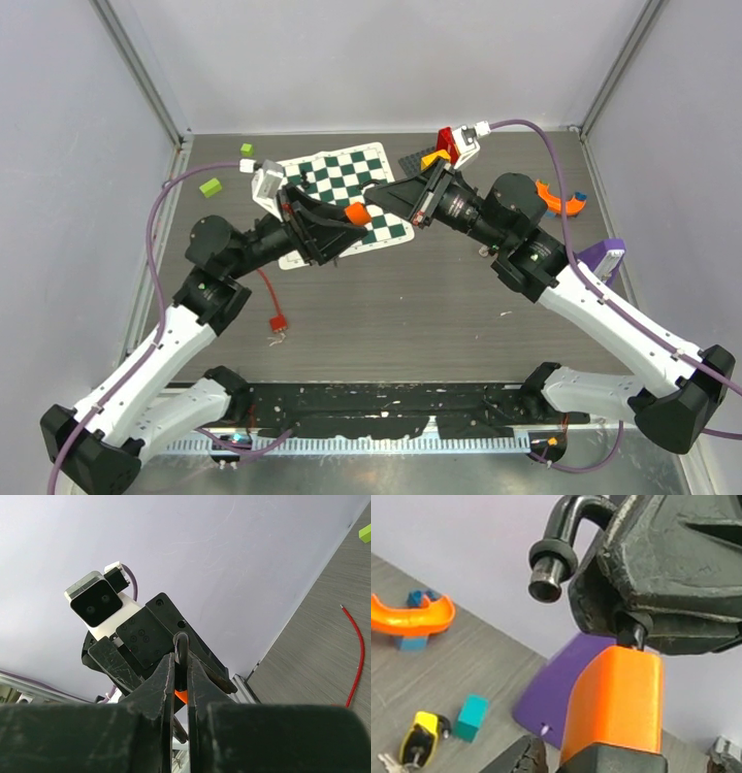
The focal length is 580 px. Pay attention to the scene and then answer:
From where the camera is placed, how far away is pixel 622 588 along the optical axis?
5.16 inches

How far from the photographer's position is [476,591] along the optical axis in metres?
0.918

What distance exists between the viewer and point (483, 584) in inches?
35.75

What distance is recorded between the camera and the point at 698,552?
0.156 metres

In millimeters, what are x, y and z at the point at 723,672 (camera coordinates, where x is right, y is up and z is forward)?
(245, -56, 823)

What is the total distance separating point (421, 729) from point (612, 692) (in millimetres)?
499

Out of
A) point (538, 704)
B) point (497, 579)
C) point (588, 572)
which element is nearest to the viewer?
point (588, 572)

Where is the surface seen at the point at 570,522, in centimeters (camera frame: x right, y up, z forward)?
(0.4, 2.5, 13.5)

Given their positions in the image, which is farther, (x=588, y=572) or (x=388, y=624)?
(x=388, y=624)

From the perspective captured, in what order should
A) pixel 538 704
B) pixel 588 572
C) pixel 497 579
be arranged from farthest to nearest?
pixel 497 579
pixel 538 704
pixel 588 572

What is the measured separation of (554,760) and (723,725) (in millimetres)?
305

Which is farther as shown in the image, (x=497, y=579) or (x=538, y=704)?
(x=497, y=579)

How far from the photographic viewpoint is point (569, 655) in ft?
2.235

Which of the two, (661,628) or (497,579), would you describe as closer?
(661,628)

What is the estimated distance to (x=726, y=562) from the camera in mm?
164

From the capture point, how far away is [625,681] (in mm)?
123

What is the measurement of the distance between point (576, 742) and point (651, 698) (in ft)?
0.061

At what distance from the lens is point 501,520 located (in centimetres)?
86.0

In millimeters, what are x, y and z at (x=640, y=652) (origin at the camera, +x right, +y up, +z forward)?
(19, -4, 129)

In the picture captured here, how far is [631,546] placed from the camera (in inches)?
5.35

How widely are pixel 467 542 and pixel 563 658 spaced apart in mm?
296

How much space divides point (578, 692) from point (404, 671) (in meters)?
0.622

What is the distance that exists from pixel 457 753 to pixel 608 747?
0.560 m
